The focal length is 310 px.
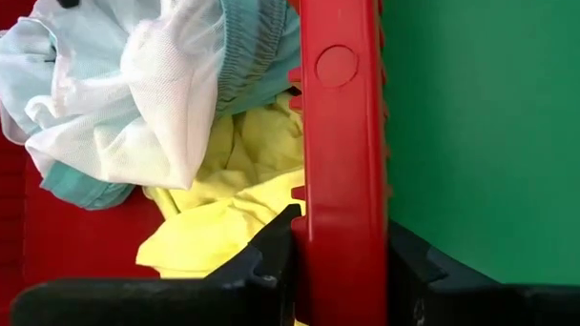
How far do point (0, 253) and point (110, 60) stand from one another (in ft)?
0.725

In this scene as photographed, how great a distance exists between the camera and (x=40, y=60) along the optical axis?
19.5 cm

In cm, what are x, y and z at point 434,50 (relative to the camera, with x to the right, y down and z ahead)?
(8.6, -6.7, 18.3)

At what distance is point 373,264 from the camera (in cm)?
7.2

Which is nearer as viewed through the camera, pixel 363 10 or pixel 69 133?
pixel 363 10

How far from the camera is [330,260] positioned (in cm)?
7.4

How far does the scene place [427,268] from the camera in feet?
0.204

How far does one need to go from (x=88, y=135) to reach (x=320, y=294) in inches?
6.40

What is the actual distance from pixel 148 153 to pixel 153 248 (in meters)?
0.064

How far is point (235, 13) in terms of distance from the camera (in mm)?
147

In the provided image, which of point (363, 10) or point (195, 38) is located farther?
point (195, 38)

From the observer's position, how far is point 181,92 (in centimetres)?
14.7

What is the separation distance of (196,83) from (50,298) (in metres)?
0.129

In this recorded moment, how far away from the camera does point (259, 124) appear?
198 mm

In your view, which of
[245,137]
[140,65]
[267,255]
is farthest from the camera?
[245,137]

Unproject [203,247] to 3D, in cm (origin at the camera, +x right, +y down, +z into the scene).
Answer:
(-4.8, 4.7, 17.1)

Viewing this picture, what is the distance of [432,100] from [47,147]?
0.727ft

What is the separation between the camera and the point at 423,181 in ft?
0.587

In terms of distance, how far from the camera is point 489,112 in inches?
6.95

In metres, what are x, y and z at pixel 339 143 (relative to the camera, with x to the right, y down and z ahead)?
(0.012, -0.005, 0.077)

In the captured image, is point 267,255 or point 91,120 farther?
point 91,120

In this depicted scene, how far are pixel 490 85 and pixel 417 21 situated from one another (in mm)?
57

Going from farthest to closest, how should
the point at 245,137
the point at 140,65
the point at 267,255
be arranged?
the point at 245,137, the point at 140,65, the point at 267,255
